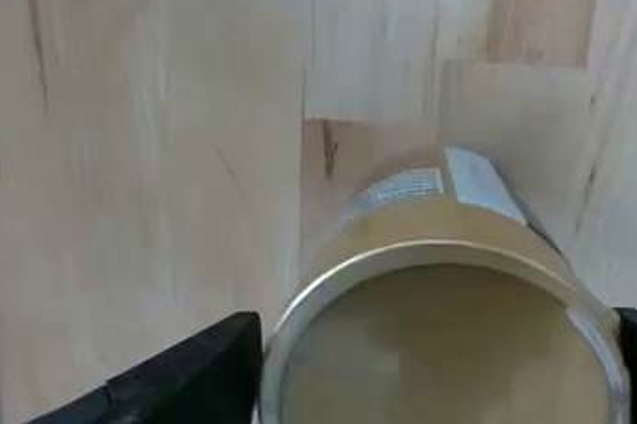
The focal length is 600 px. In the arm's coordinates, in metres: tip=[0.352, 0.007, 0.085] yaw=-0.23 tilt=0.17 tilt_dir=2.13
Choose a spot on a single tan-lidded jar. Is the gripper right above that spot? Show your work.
Single tan-lidded jar: at (437, 378)
Spot straight below the gripper: (428, 335)
Gap right in the picture ≈ 0.002 m
Gap up in the picture ≈ -0.001 m
Picture right, in the arm's axes = (cos(yaw), sin(yaw)) = (cos(-0.23), sin(-0.23)) = (0.974, -0.228)
Picture up, in the arm's axes = (-sin(yaw), cos(yaw)) = (0.228, 0.974)
Move = gap right * picture right + gap up * picture up = 0.002 * (0.974, -0.228) + (-0.001) * (0.228, 0.974) = (0.002, -0.001) m
New position = tip + move = (0.352, 0.007) + (0.002, -0.001) = (0.354, 0.006) m
Length of the move = sqrt(0.002^2 + (-0.001)^2) = 0.002 m
Lined up (within 0.02 m)? 0.002 < 0.02, so yes
